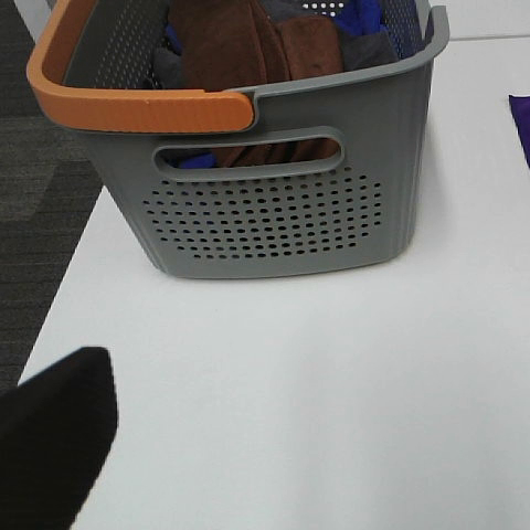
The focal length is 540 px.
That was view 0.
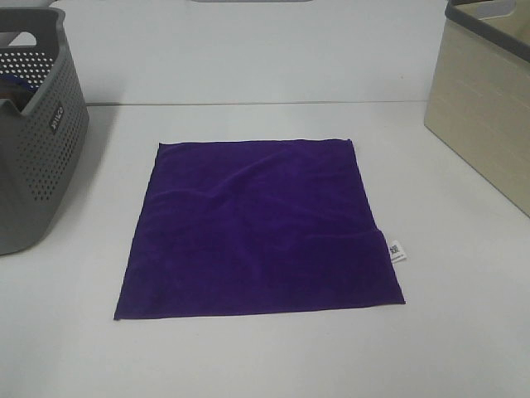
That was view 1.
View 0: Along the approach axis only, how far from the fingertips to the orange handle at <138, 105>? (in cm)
23.4 cm
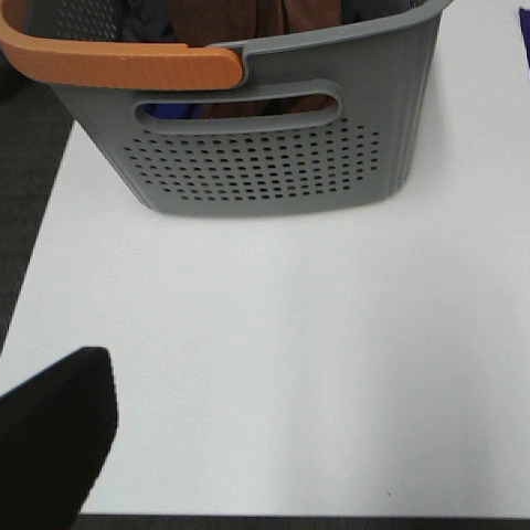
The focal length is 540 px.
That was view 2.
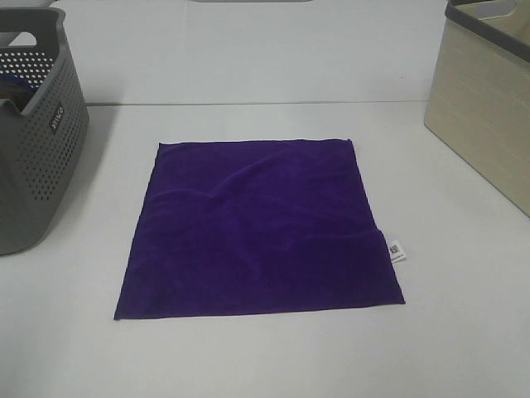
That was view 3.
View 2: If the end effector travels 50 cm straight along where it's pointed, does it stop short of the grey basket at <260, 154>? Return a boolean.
false
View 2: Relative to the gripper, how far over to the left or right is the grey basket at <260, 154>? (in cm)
4.8 cm to the left
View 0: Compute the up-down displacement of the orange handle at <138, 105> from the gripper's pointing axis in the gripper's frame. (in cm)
3.2 cm up
